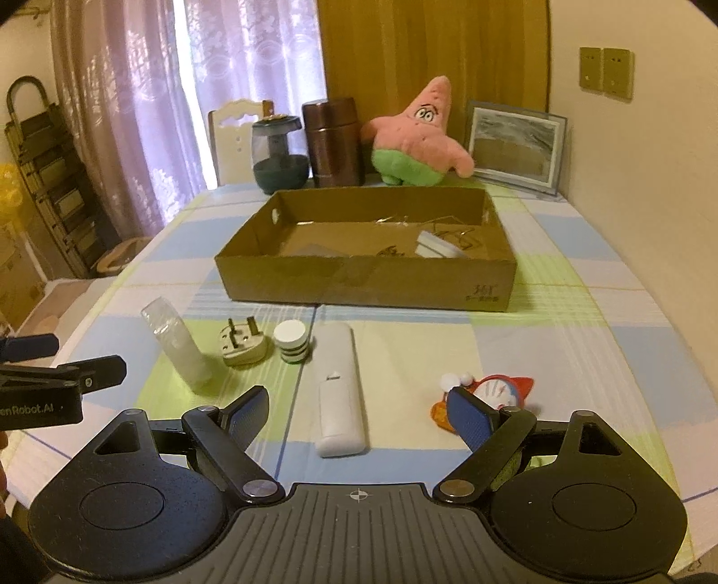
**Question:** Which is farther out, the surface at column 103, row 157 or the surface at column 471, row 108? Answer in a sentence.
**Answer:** Between the surface at column 471, row 108 and the surface at column 103, row 157, the one that lies farther from the camera is the surface at column 103, row 157.

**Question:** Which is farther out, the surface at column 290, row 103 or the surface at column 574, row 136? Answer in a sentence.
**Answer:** Between the surface at column 574, row 136 and the surface at column 290, row 103, the one that lies farther from the camera is the surface at column 290, row 103.

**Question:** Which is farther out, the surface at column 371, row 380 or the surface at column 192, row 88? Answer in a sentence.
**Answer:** Between the surface at column 192, row 88 and the surface at column 371, row 380, the one that lies farther from the camera is the surface at column 192, row 88.

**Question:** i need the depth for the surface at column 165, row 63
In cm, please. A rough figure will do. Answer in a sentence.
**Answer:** Measured from the camera, the surface at column 165, row 63 is 110 centimetres away.

